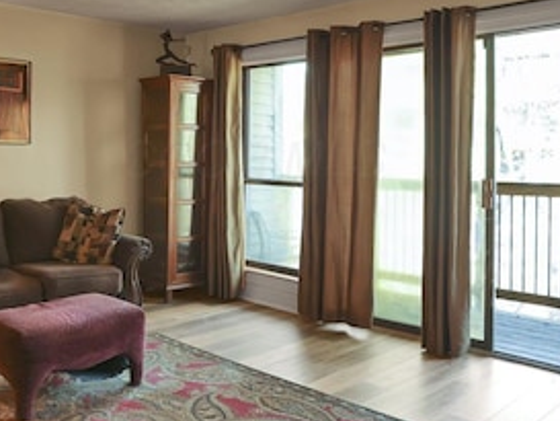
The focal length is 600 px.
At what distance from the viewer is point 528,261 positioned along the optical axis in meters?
5.31

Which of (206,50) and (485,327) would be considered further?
(206,50)

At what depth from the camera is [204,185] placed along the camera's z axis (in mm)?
5249

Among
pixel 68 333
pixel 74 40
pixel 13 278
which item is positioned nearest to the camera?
pixel 68 333

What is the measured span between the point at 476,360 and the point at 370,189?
1244 mm

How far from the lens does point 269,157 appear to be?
513cm

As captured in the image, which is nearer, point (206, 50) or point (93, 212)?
point (93, 212)

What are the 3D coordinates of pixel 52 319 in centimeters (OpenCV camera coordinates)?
(-109, 51, 288)

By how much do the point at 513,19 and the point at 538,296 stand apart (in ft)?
8.65

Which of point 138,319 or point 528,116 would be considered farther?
point 528,116

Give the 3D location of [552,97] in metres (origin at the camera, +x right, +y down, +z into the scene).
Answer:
(2.09, -0.89, 4.68)

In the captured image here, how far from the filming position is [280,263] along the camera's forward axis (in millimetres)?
5101

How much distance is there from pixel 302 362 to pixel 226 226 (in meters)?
1.68

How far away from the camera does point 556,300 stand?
16.8 feet

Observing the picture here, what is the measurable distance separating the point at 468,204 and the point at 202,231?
7.93 feet

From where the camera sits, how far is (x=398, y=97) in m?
4.21

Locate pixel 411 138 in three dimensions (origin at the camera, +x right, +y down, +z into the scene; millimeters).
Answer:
(902, -512, 4195)

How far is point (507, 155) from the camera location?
5038 mm

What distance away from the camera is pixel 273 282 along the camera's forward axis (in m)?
4.94

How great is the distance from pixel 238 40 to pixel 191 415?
324 centimetres

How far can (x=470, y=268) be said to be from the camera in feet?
12.3

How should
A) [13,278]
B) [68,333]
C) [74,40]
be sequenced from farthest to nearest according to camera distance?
[74,40], [13,278], [68,333]

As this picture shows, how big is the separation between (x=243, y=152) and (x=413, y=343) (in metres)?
2.08
